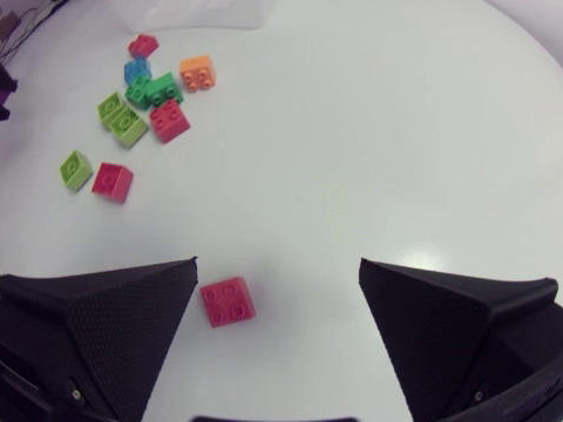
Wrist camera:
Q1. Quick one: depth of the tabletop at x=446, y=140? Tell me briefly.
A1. Its depth is about 8.9 in.

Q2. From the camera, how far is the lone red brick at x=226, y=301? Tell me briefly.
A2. Close to 7.0 in.

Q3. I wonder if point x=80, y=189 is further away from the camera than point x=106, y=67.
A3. No.

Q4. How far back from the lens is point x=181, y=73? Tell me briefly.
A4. Close to 9.0 in.

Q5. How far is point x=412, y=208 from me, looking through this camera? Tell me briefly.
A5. Point x=412, y=208 sits about 8.2 in away.

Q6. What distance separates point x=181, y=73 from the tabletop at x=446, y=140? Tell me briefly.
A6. Estimated: 10.9 in.

